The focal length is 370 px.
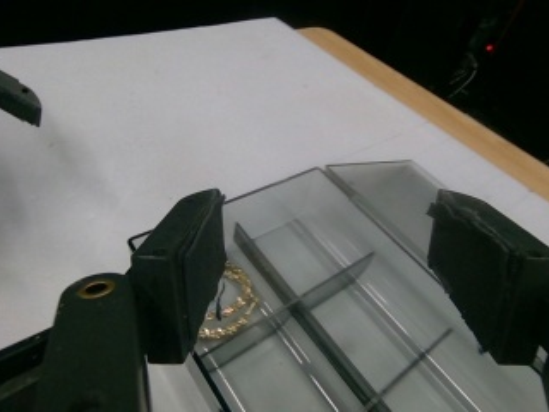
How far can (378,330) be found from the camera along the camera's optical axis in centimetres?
21.1

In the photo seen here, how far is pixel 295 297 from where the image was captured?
0.200m

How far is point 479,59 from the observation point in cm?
163.9

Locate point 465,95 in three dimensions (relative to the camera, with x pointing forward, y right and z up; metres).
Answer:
(1.717, 0.913, 0.528)

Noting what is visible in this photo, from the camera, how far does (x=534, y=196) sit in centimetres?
32.1

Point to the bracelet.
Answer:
[230,304]

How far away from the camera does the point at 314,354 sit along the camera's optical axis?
19.6 cm

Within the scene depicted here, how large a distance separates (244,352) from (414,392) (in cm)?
9.1

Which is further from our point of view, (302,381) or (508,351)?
(302,381)

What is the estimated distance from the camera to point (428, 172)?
0.323 metres

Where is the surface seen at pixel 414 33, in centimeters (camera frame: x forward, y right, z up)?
(132.8, 51.2, 63.2)

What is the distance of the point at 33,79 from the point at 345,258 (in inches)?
12.22

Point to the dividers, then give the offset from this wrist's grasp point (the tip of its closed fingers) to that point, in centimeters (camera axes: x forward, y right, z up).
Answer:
[306,297], offset (8.4, 0.1, -4.2)

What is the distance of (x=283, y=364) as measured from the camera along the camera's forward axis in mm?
192

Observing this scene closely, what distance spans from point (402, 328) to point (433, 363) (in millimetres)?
24

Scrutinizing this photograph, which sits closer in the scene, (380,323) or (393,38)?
(380,323)

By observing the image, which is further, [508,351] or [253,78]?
[253,78]

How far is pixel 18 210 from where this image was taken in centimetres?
24.0
